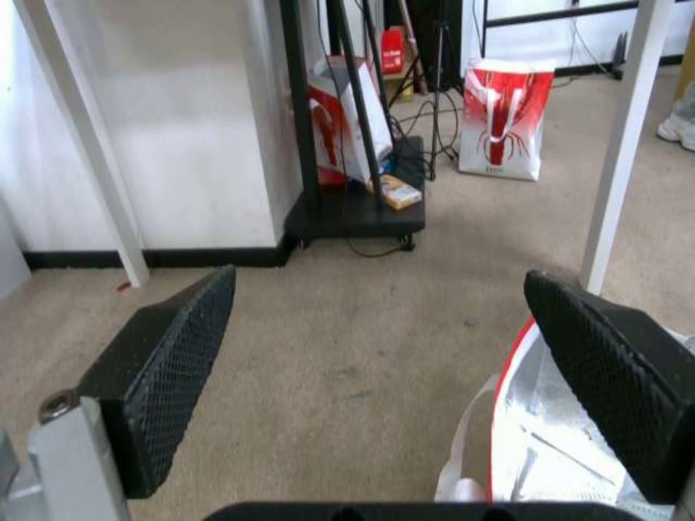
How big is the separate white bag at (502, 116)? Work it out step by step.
True span ≈ 26.4 cm
Endpoints: (464, 111), (543, 122)
Span in pixels = √((543 - 464)² + (122 - 111)²) = 80 px
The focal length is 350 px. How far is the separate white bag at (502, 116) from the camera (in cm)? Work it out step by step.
Distance = focal length · true span / span in pixels = 350 · 26.4 / 80 = 115.5 cm
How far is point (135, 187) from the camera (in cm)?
100.0
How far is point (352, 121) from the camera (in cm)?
98.1
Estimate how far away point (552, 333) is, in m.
0.105
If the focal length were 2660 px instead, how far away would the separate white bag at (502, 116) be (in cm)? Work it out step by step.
Distance = focal length · true span / span in pixels = 2660 · 26.4 / 80 = 877.8 cm
